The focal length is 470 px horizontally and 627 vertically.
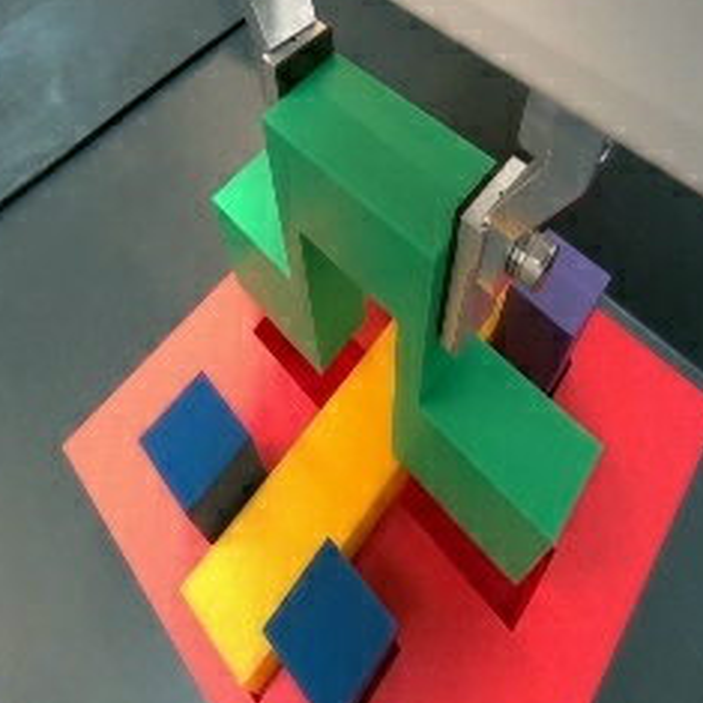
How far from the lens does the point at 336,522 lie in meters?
0.180

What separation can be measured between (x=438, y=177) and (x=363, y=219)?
21mm

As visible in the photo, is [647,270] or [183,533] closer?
[183,533]

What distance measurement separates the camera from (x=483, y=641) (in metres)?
0.187

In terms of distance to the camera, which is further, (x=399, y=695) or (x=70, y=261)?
(x=70, y=261)

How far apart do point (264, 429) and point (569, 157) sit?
0.171m

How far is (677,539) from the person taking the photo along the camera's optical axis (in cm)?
25.1

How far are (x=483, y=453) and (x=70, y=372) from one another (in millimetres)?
277

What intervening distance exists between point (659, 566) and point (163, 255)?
34.6 centimetres

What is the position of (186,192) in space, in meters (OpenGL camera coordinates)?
(-0.130, 0.094, -0.366)

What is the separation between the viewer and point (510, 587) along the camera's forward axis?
0.236 m

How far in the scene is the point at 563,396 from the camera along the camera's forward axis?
0.744 ft

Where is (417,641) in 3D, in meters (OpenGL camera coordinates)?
(0.027, -0.088, -0.188)

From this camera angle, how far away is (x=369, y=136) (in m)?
0.129

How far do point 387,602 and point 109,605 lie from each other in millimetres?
157

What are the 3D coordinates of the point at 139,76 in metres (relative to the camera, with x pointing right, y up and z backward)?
(-0.188, 0.183, -0.407)

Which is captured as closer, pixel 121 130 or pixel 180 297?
pixel 180 297

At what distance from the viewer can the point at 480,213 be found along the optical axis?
0.108 metres

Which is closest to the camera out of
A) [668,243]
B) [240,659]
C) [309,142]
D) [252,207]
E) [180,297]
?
[309,142]

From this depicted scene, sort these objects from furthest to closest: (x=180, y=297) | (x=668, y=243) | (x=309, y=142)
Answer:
(x=180, y=297)
(x=668, y=243)
(x=309, y=142)

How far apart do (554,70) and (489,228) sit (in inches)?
1.57

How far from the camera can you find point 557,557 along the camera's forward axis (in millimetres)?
198

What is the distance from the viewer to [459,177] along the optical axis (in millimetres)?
120
